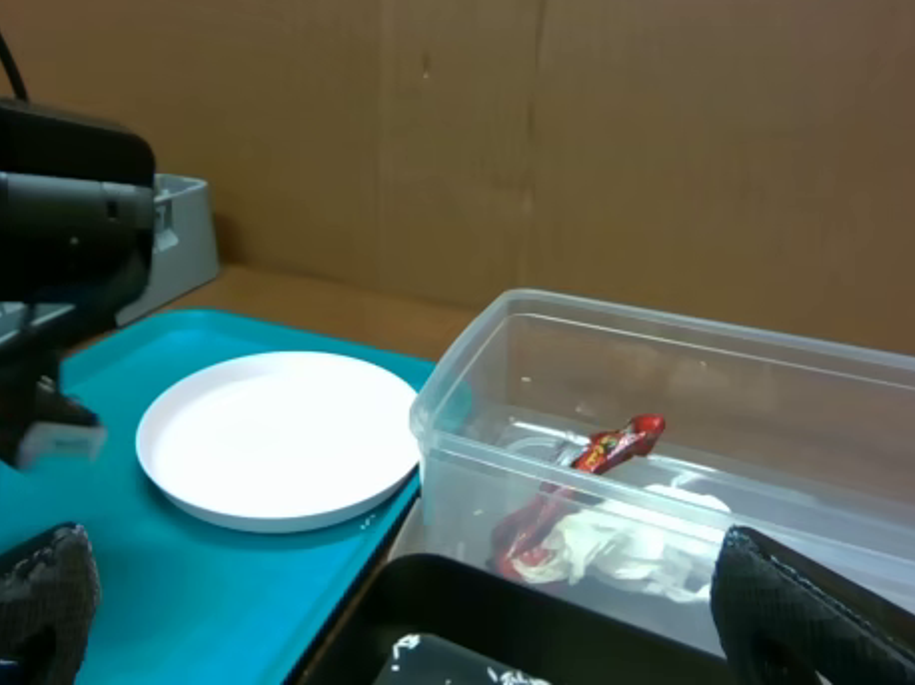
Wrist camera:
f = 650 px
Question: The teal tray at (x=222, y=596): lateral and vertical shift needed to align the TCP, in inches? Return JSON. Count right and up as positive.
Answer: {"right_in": -3.5, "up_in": -7.1}

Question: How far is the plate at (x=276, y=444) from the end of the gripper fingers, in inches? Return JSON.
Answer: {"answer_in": 13.3}

